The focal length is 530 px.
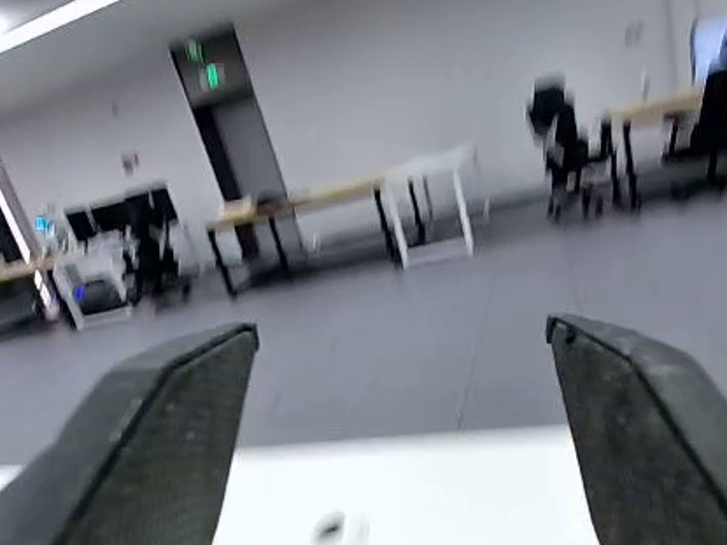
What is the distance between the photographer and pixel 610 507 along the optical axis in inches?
2.97

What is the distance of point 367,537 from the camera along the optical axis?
396 mm

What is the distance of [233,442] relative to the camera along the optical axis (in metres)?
0.093

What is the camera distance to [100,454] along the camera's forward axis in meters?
0.062

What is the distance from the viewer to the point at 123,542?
6.2 cm

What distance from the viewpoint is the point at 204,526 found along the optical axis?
0.265ft
